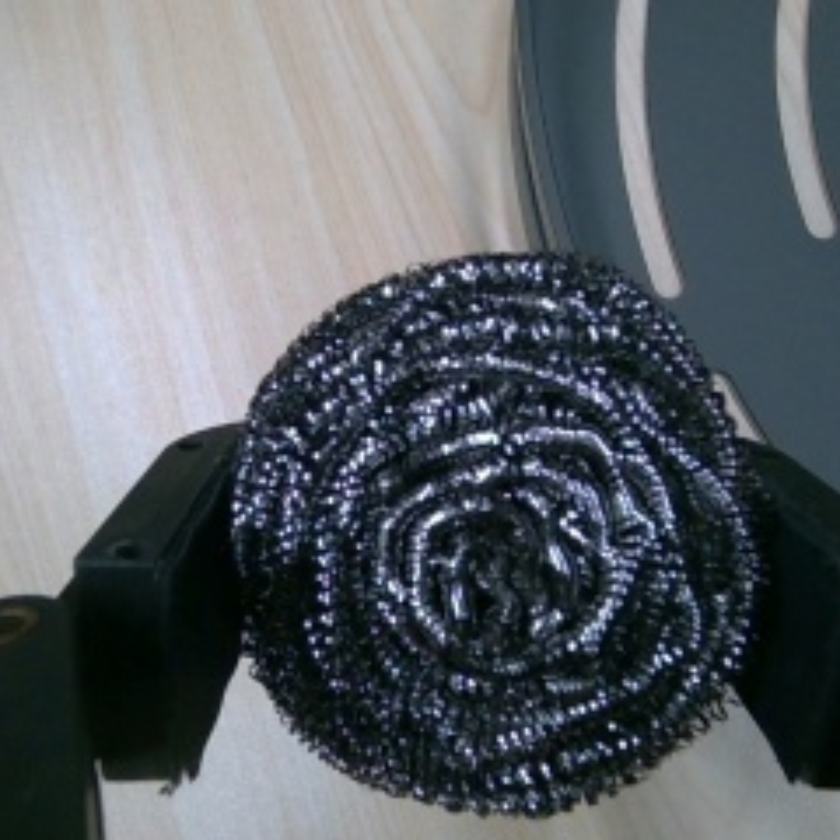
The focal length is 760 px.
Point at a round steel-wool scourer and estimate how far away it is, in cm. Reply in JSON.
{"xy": [498, 488], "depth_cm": 6.2}
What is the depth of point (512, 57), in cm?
20.0
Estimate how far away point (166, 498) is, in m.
0.076
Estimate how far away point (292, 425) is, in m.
0.069
